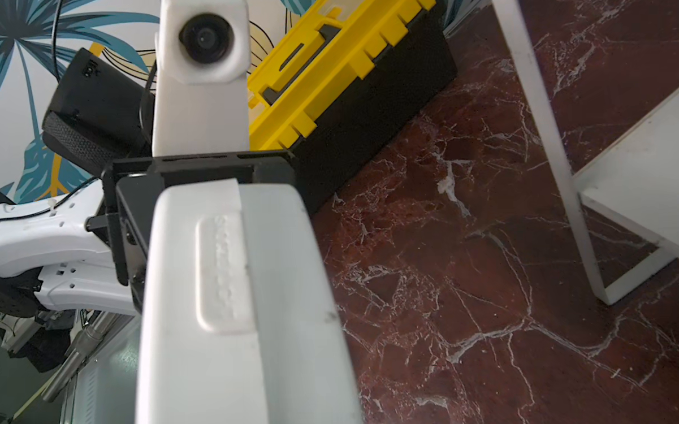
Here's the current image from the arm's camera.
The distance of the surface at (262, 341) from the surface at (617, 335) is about 38.4 centimeters.
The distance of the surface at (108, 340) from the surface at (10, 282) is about 48.7 centimeters.
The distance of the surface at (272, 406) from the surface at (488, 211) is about 45.3 centimeters.
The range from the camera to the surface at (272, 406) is 6.6 centimeters.
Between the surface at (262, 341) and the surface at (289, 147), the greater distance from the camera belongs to the surface at (289, 147).
